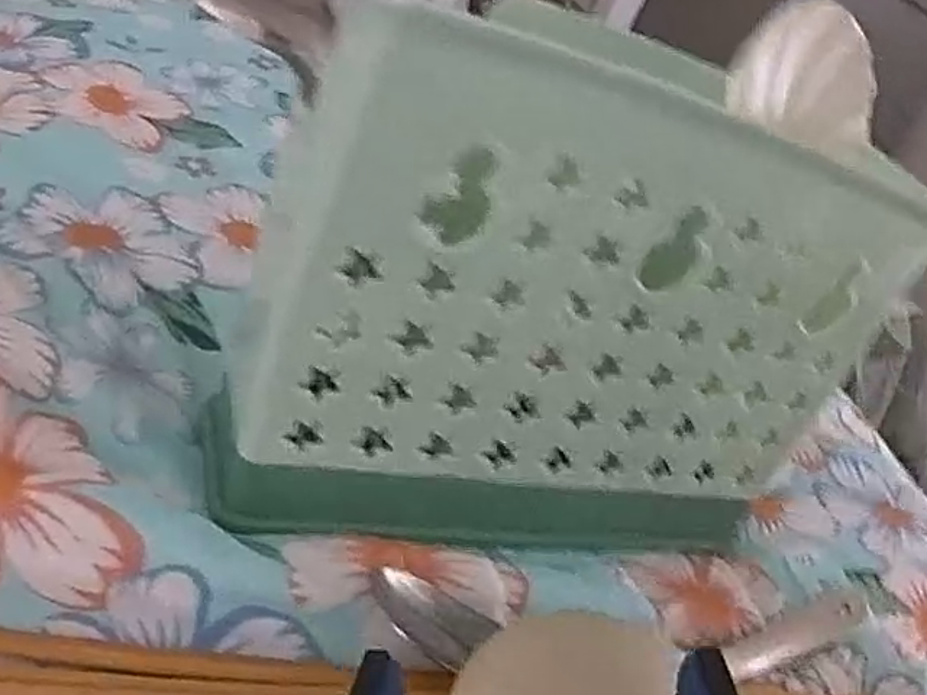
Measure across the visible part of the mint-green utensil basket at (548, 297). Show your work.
Actual size ≈ 15.3 cm
Edges: (519, 545), (657, 45)
Size in the image = √((657 − 519)² + (545 − 45)²) = 519 px
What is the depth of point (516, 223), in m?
0.19
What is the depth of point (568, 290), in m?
0.21
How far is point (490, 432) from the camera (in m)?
0.24
